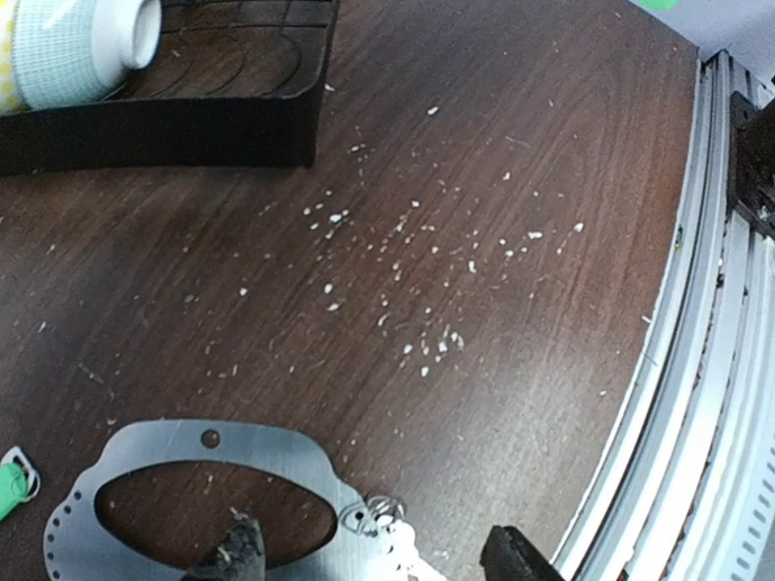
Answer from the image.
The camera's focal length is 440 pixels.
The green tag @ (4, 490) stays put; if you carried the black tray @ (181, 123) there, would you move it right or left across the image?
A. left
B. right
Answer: A.
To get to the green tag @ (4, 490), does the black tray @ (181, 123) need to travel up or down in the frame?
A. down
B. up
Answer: A.
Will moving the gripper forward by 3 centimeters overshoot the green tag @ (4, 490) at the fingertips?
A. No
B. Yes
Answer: A.
